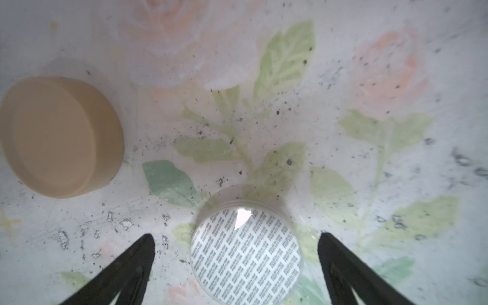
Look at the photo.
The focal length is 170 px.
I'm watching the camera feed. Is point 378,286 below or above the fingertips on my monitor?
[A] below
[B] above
A
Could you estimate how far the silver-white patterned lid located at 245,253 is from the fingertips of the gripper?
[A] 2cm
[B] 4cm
B
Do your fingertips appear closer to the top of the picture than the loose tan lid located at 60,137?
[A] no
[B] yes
A
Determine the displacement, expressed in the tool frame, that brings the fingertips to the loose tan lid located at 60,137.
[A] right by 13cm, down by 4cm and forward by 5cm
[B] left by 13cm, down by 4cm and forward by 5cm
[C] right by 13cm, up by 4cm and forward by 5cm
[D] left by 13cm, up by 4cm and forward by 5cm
D
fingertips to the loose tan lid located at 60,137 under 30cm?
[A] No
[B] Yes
B
